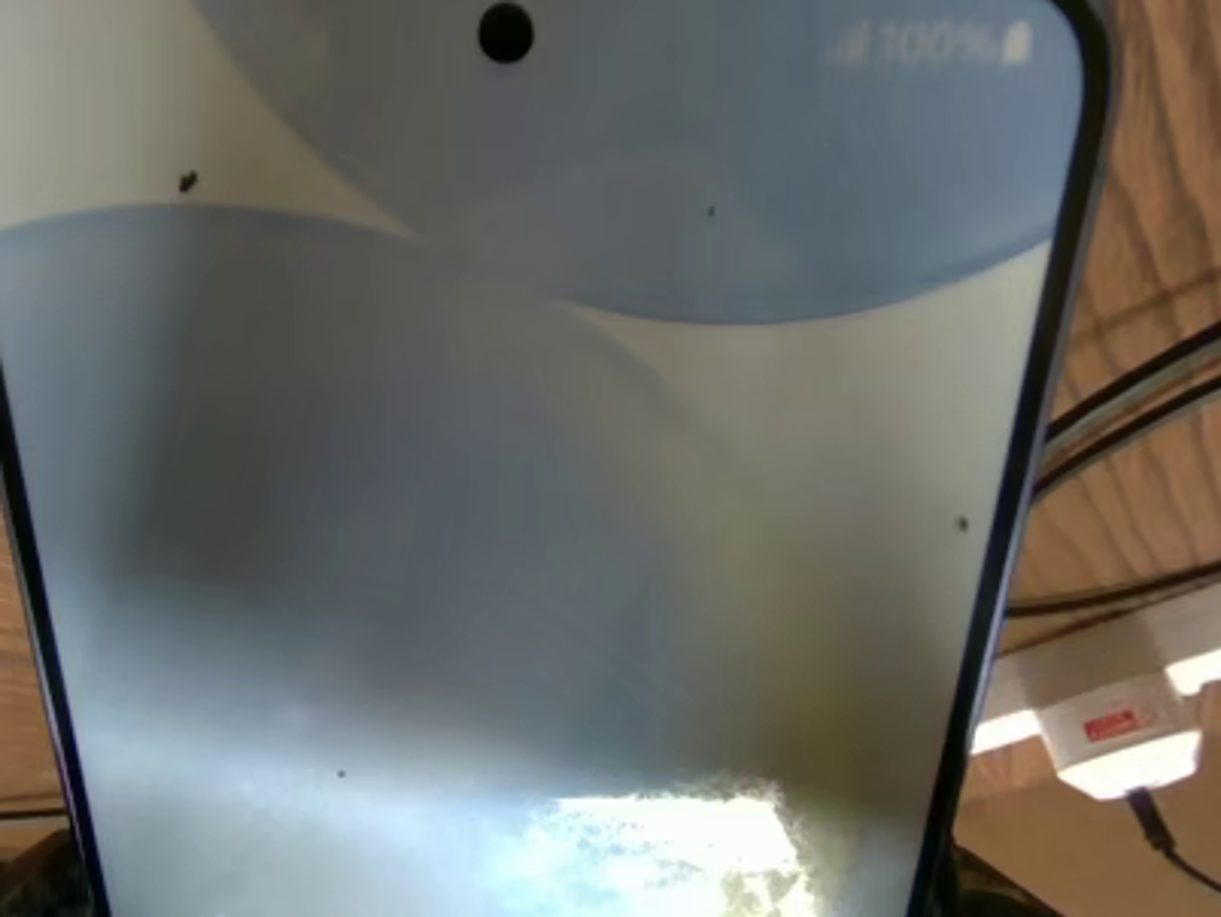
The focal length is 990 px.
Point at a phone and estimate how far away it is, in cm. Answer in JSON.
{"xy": [517, 308], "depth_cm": 6.4}
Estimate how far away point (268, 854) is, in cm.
8.1
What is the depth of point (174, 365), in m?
0.067
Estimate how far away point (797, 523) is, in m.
0.069
